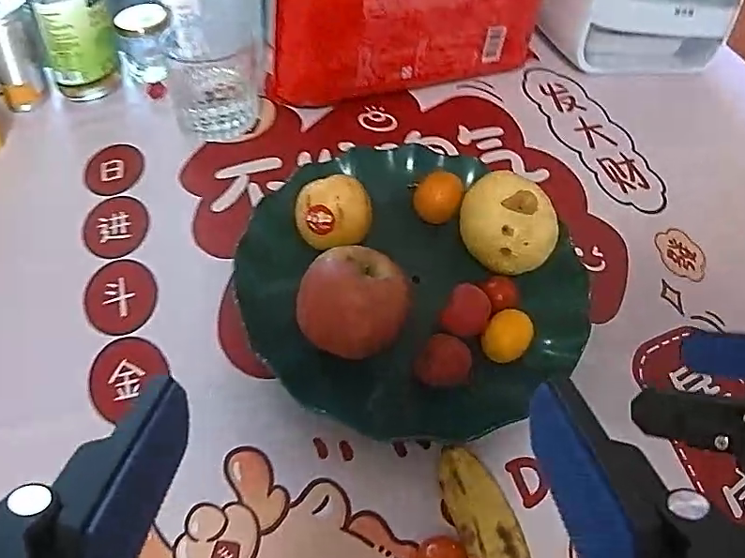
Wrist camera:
> relative to the green plate at (373, 396), is the red apple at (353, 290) down or up in the photo
Up.
> Does the red apple have a width below 10 centimetres?
Yes.
